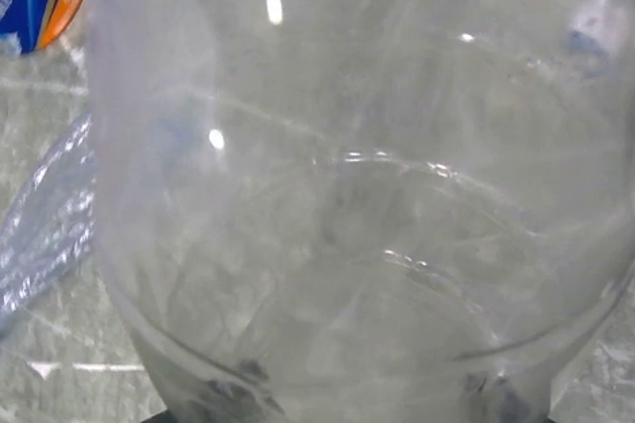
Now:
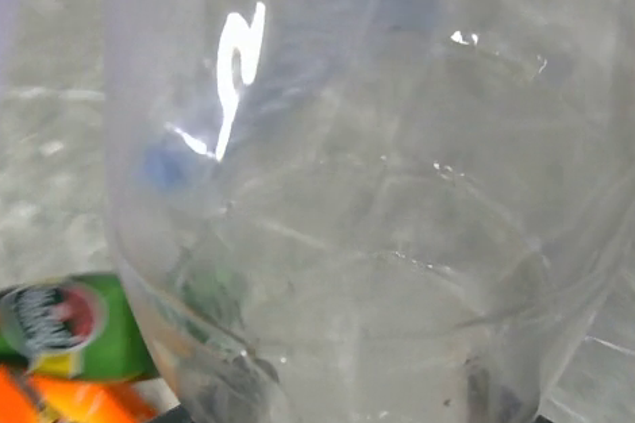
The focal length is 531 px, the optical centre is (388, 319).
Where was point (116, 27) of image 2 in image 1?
out of view
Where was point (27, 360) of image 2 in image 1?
out of view
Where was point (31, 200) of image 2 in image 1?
out of view
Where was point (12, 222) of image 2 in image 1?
out of view
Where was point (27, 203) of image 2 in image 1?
out of view
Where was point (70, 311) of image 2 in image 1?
out of view
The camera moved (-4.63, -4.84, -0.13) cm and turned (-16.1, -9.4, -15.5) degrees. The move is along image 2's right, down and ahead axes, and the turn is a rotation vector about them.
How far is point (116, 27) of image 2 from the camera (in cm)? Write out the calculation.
Same point in image 1: out of view, so can't triangulate
Depth by eye ≈ 40.4 cm
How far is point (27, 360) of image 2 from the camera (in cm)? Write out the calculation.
Same point in image 1: out of view, so can't triangulate
Depth by eye ≈ 25.8 cm
